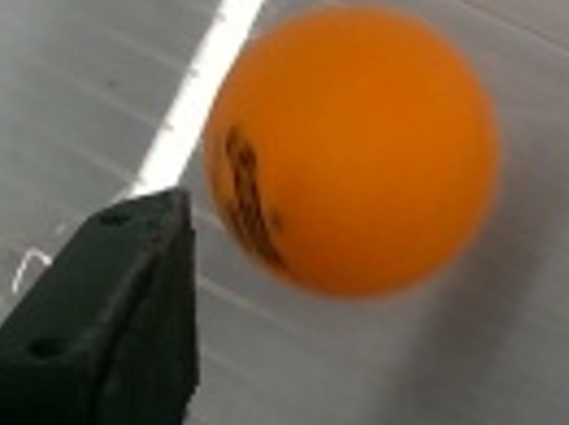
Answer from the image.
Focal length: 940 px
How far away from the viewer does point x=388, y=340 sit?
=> 6.1 inches
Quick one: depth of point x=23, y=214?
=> 6.7 inches
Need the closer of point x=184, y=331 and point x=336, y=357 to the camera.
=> point x=184, y=331
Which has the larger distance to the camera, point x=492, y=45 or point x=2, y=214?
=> point x=2, y=214
